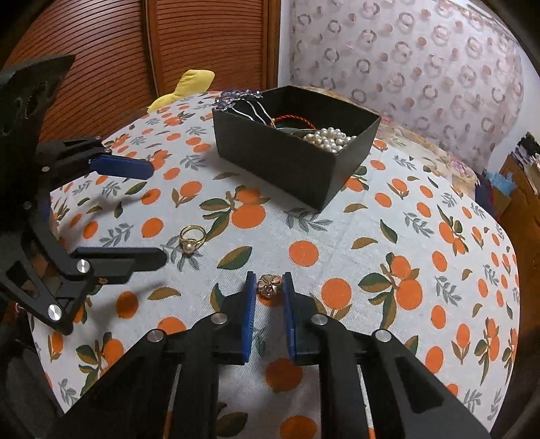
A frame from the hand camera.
Depth of pixel (248,80) from the viewer? Answer in mm. Reply in plain English. Approximately 989mm.
Need the closer of pixel (113,295) and pixel (378,125) to the camera. Reply in plain English. Pixel (113,295) is in front.
From where the camera is, is pixel (167,236) the more distant one compared to pixel (317,294)? Write 1 for yes and 0 for no. 1
distance camera pixel (104,326)
Answer in mm. Reply in plain English. I'd estimate 102mm.
How far back from the lens is pixel (312,291)? Answer in mm. Reply in plain English. I'd estimate 128mm.
